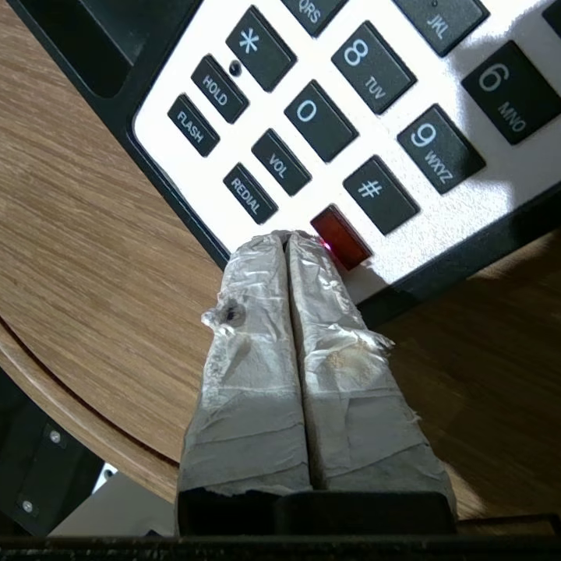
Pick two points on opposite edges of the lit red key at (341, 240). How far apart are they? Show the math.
Physical size ~ 1.4 cm
Edges: (321, 213), (359, 264)
Size in the image = sqrt((359 - 321)**2 + (264 - 213)**2) = 64 px
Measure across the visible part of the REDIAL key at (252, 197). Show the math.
Physical size ~ 1.4 cm
Edges: (230, 171), (269, 217)
Size in the image = sqrt((269 - 230)**2 + (217 - 171)**2) = 60 px
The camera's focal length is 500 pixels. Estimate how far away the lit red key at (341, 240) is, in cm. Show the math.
Distance = focal length * physical size / size in the image = 500 * 1.4 / 64 = 10.9 cm
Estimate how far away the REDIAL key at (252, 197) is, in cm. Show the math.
Distance = focal length * physical size / size in the image = 500 * 1.4 / 60 = 11.7 cm
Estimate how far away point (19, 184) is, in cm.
20.6
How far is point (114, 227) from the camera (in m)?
0.189
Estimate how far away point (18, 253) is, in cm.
22.4
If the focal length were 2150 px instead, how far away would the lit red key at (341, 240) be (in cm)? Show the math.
Distance = focal length * physical size / size in the image = 2150 * 1.4 / 64 = 47.0 cm
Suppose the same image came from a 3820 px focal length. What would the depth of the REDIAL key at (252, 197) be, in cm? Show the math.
Distance = focal length * physical size / size in the image = 3820 * 1.4 / 60 = 89.1 cm
